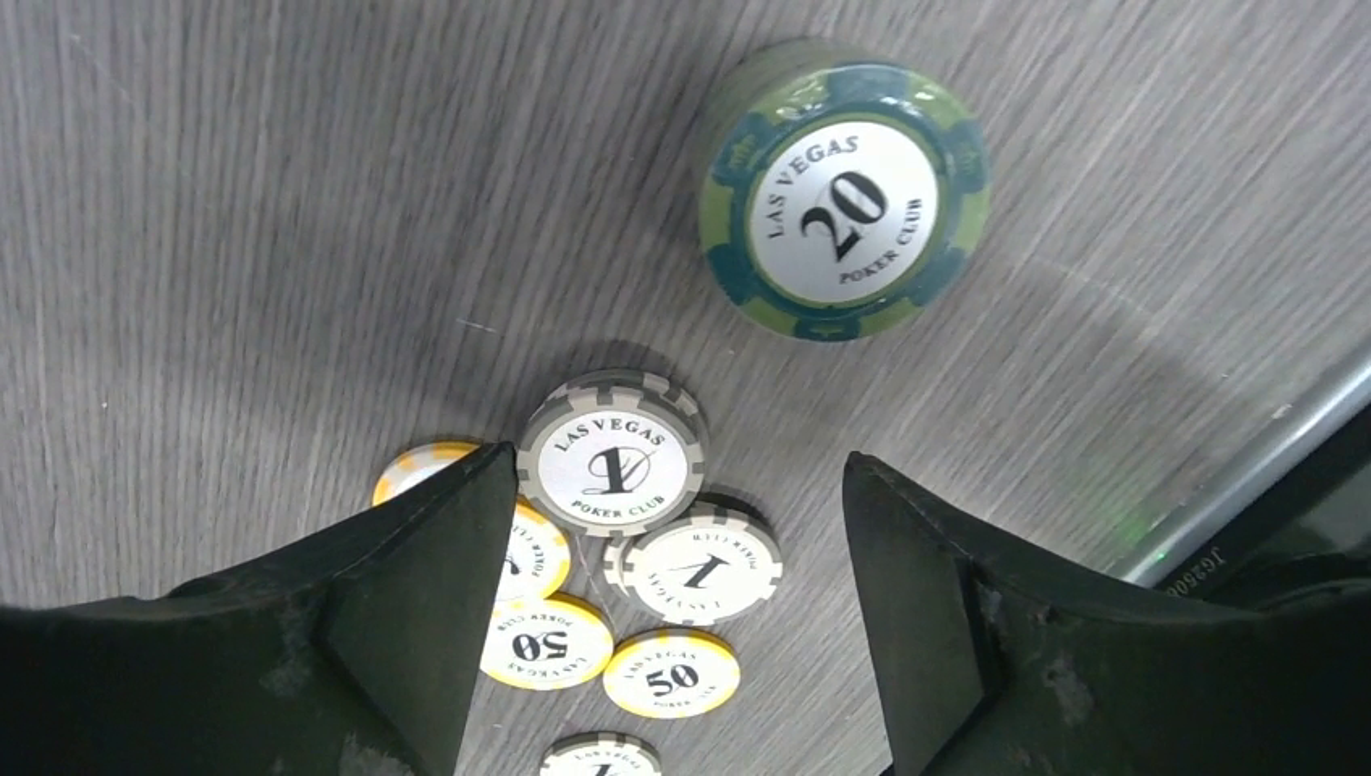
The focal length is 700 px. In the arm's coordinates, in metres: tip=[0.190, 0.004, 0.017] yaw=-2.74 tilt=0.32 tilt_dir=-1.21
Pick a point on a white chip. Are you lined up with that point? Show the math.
White chip: pixel (702, 569)
Going straight down, the gripper lands at: (675, 469)
Gap right in the picture ≈ 0.007 m
Gap up in the picture ≈ -0.035 m
Picture right, in the arm's axes = (cos(yaw), sin(yaw)) = (cos(-2.74), sin(-2.74)) = (-0.920, -0.391)
Picture up, in the arm's axes = (-sin(yaw), cos(yaw)) = (0.391, -0.920)
Move = gap right * picture right + gap up * picture up = 0.007 * (-0.920, -0.391) + (-0.035) * (0.391, -0.920) = (-0.020, 0.029) m
Goal = tip + move = (0.190, 0.004) + (-0.020, 0.029) = (0.170, 0.033) m
Length of the move = sqrt((-0.020)^2 + 0.029^2) = 0.035 m
Lined up (within 0.02 m)? 0.035 >= 0.02, so no
